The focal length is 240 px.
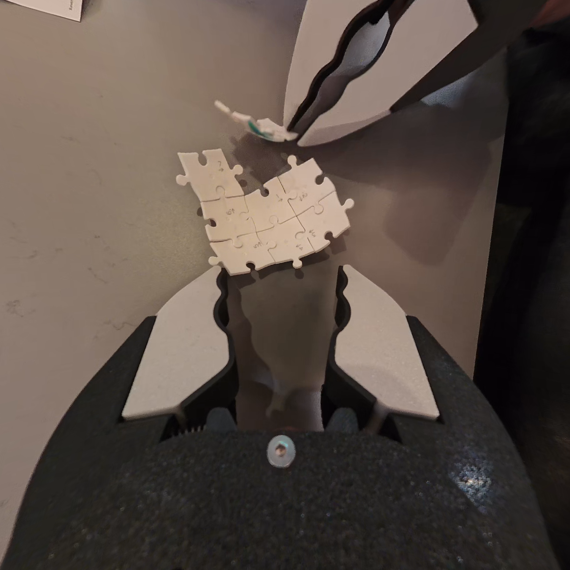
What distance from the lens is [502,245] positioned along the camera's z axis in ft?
0.606

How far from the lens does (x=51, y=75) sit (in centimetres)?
14.6

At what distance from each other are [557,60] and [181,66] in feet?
0.882

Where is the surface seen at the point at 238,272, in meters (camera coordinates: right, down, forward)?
(-0.026, -0.007, 0.132)

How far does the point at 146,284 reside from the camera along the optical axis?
0.138m

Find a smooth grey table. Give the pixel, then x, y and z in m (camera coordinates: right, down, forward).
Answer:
(91,184), at (-0.114, -0.059, 0.141)

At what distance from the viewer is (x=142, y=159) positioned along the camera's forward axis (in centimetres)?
14.8

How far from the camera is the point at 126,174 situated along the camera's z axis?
14.5 centimetres

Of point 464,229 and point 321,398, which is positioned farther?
point 464,229

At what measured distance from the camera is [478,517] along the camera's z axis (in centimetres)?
4.1

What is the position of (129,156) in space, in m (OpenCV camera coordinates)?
(-0.095, -0.079, 0.147)

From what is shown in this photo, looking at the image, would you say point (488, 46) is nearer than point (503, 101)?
Yes

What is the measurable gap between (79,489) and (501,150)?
0.985ft

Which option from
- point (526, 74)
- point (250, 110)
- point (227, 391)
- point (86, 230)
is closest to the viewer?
point (227, 391)

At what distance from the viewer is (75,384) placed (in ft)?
0.411

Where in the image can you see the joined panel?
(271,216)

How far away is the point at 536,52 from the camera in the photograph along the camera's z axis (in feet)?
0.609

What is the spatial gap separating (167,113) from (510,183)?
0.267 m

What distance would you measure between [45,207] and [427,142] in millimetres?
257
